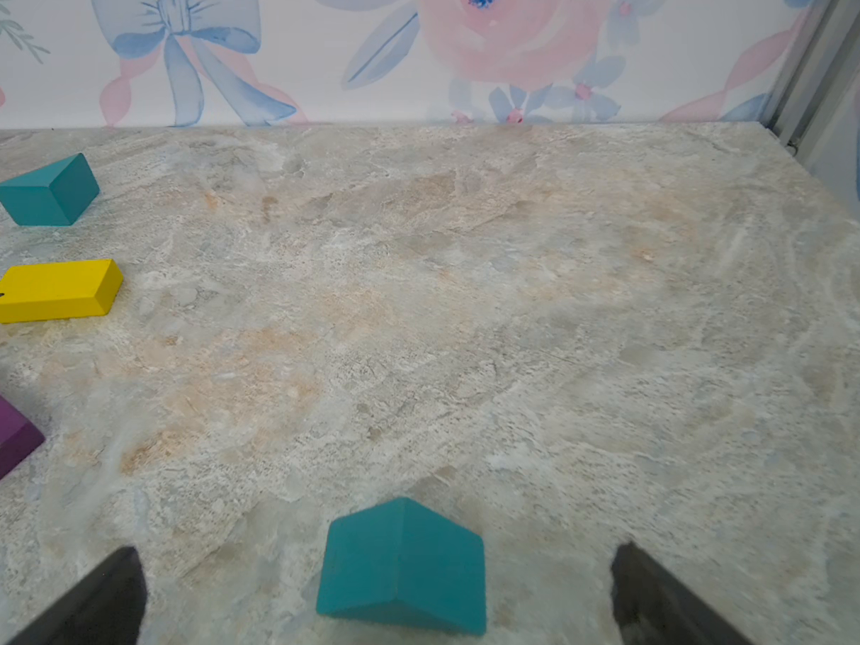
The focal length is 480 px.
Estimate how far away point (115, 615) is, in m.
0.084
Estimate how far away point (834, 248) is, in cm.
27.2
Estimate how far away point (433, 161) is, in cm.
36.0
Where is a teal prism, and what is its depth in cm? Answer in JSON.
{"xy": [401, 566], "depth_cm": 14.6}
